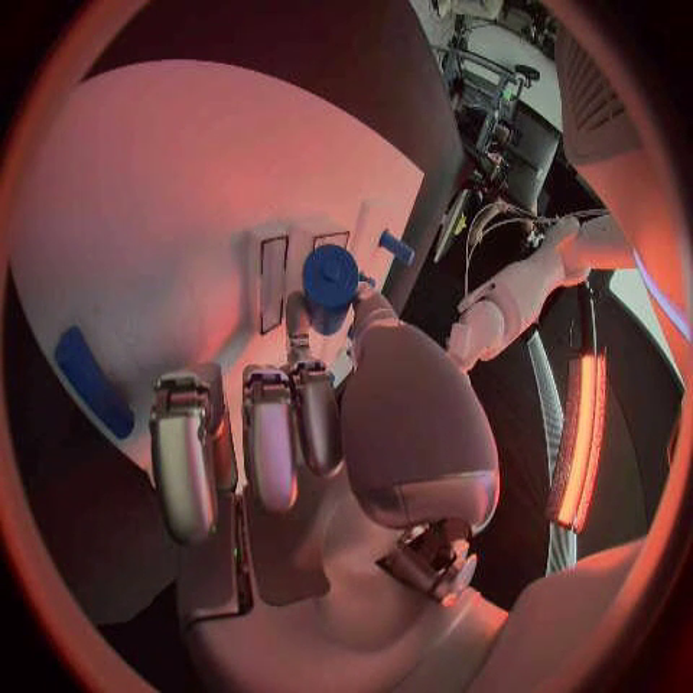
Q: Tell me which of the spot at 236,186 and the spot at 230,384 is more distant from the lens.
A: The more distant is the spot at 230,384.
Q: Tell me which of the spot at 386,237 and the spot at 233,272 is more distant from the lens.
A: The more distant is the spot at 386,237.
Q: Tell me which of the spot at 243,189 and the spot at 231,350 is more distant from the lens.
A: The more distant is the spot at 231,350.
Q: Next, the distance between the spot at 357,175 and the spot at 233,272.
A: I get 11.4 cm.
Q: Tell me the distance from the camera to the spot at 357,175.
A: 13.6 cm from the camera.
